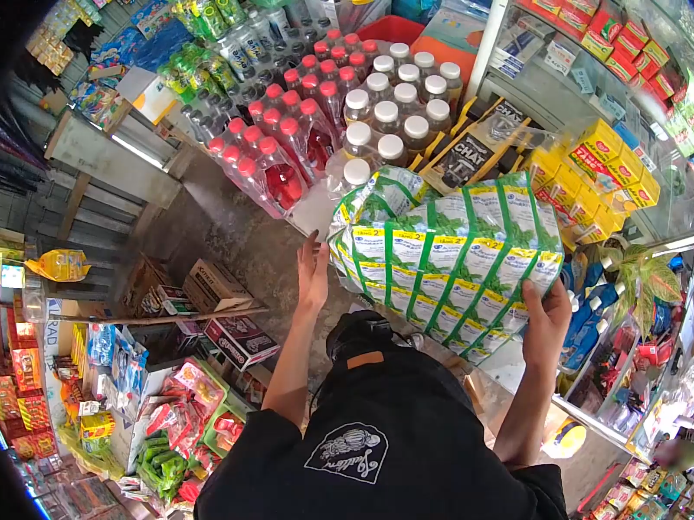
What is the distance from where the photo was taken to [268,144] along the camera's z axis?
1.390ft

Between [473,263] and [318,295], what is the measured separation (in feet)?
0.893

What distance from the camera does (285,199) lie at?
0.571m

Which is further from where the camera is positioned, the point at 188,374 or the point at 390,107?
the point at 188,374

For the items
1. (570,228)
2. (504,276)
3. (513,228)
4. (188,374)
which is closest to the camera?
(513,228)

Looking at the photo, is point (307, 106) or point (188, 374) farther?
point (188, 374)

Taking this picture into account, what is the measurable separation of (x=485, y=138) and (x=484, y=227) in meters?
0.203

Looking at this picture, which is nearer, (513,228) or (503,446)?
(513,228)

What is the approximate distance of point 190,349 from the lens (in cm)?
116.4

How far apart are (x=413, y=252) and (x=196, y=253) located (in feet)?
6.048

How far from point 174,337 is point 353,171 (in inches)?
56.29

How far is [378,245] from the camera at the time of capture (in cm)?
32.7

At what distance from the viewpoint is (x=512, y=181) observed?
0.288m

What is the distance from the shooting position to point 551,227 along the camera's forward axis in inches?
10.50

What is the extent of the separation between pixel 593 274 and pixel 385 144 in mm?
461

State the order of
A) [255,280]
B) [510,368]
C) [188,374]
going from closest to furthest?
[510,368]
[188,374]
[255,280]

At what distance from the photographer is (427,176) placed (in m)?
0.374

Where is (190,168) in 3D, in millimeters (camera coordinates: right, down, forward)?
(-1374, -785, 1929)

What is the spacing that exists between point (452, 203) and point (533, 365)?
9.69 inches

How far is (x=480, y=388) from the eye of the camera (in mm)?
1189

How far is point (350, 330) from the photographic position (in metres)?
0.702

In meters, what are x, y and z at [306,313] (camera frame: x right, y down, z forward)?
(-0.073, 0.096, 0.471)

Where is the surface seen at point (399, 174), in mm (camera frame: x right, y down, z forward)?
(74, -125, 369)
